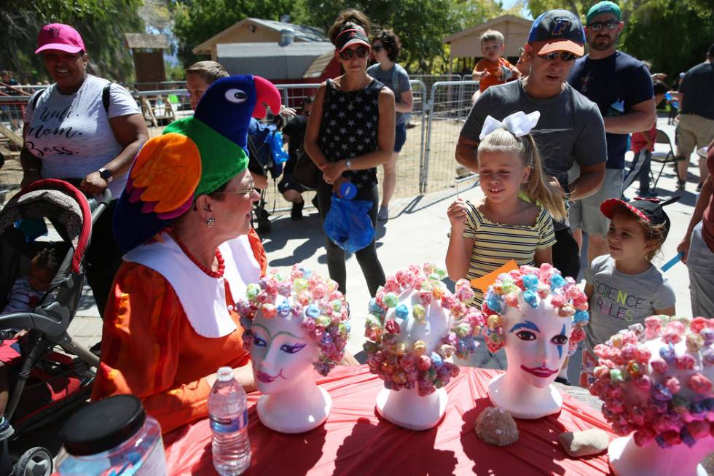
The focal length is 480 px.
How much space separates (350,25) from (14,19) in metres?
15.5

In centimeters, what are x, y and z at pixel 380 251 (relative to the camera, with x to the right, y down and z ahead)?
(25, 14, 512)

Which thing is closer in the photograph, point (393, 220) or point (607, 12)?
point (607, 12)

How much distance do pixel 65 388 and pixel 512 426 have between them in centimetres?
244

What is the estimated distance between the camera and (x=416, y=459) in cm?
133

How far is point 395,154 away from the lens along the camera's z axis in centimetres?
581

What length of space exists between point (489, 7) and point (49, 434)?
61310mm

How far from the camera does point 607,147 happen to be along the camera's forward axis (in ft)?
10.9

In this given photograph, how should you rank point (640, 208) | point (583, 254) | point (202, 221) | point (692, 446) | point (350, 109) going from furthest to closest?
point (583, 254) > point (350, 109) > point (640, 208) > point (202, 221) > point (692, 446)

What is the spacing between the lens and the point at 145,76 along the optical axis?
34000 millimetres

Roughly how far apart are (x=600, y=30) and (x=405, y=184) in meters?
5.22

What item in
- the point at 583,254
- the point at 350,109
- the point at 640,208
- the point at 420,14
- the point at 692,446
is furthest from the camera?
the point at 420,14

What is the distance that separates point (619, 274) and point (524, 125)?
898 millimetres

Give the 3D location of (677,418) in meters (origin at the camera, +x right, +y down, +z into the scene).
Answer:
(0.71, 0.40, 1.07)

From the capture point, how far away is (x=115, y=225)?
1.55m

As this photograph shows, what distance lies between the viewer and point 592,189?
251 centimetres

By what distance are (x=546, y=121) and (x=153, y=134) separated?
1030 centimetres

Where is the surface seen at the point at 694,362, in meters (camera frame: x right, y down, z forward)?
(0.75, 0.28, 1.07)

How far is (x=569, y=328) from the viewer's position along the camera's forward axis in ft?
4.49

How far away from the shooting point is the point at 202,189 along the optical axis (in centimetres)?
156

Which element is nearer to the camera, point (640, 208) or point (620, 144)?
point (640, 208)

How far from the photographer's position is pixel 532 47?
2.48m

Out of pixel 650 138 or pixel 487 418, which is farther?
pixel 650 138
